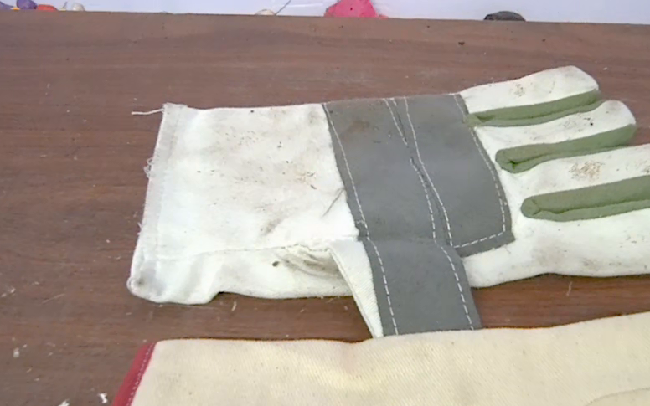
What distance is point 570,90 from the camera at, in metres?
About 0.304 metres.

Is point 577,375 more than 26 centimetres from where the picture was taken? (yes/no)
No.

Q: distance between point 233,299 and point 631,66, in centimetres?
About 28.8 centimetres.

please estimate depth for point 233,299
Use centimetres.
About 23.4 centimetres.

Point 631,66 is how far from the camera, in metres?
About 0.351 metres.

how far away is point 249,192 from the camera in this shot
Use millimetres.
About 274 millimetres.

